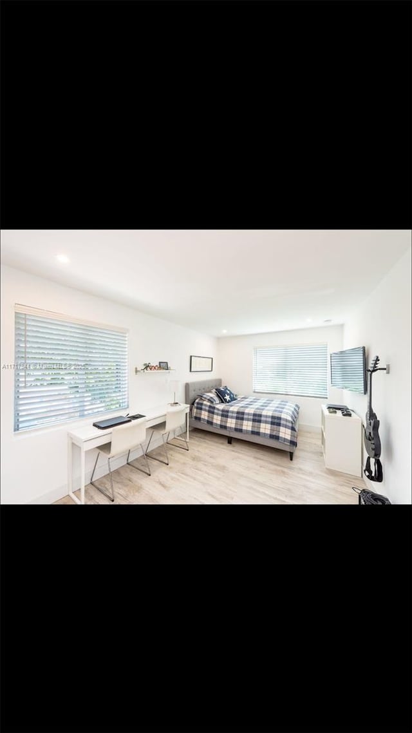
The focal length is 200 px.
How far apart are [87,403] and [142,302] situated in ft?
4.64

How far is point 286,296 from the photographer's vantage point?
2396 mm

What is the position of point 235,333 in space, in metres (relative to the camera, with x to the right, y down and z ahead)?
(0.68, -0.77, 4.66)

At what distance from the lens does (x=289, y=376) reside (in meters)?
4.58

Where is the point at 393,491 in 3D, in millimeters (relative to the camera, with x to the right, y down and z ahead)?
(1503, 1004, 1618)

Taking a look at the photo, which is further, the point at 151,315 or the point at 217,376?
the point at 217,376

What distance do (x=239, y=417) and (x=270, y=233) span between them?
2.82 metres

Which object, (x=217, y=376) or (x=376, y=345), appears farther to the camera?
(x=217, y=376)

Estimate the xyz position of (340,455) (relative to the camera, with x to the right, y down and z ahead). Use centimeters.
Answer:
(172, 114, 259)

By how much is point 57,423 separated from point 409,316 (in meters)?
3.17

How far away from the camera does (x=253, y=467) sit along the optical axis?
2689 mm

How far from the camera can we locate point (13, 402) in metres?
1.74

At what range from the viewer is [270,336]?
4.73m

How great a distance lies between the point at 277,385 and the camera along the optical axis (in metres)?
4.71

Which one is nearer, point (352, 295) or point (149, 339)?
point (352, 295)

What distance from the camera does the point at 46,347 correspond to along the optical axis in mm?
1978

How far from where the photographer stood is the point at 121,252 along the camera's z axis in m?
1.43

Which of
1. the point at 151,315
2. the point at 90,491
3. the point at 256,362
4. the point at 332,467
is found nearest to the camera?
the point at 90,491

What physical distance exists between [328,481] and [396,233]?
8.08 ft

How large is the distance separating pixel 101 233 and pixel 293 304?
7.69ft

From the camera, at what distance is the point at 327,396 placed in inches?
162

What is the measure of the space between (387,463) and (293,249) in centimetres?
198

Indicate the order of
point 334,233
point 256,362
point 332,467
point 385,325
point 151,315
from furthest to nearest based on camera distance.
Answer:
point 256,362
point 151,315
point 332,467
point 385,325
point 334,233
